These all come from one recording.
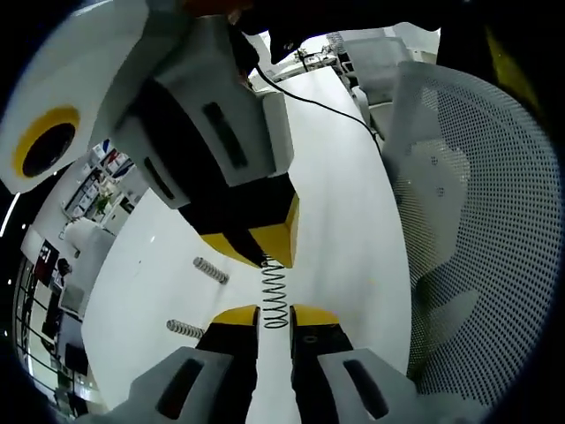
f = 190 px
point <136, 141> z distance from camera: 67 mm
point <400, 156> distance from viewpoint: 216 mm
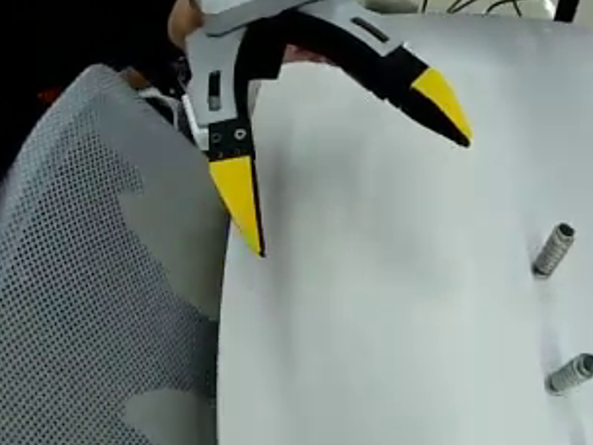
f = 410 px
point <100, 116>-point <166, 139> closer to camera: point <100, 116>
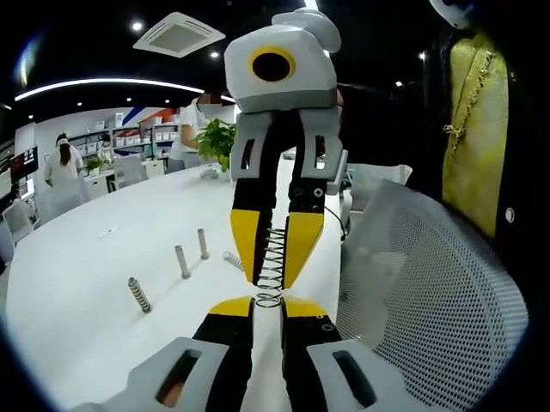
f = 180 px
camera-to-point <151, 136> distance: 3307 mm
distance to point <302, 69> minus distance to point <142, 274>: -168 mm
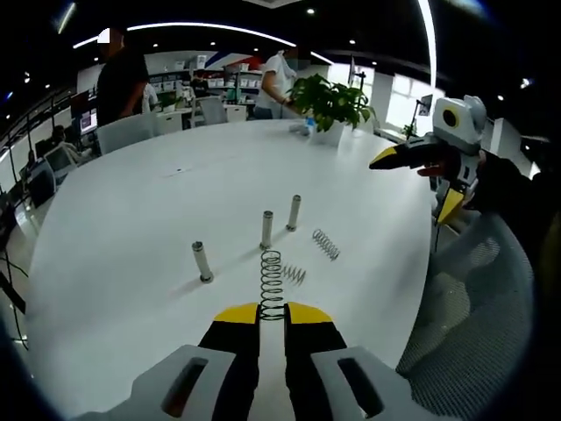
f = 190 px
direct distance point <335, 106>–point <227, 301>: 774 mm
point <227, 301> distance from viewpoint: 188 mm
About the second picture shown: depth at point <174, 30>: 245 mm
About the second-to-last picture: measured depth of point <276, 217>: 499 mm
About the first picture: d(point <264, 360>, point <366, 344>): 106 mm
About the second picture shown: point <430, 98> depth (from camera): 214 mm
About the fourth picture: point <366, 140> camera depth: 1133 mm
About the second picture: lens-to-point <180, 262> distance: 331 mm
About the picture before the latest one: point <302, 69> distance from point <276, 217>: 427 mm
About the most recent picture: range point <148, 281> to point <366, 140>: 1401 mm
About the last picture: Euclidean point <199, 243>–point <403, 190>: 601 mm
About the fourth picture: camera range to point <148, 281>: 187 mm
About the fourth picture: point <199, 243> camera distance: 175 mm
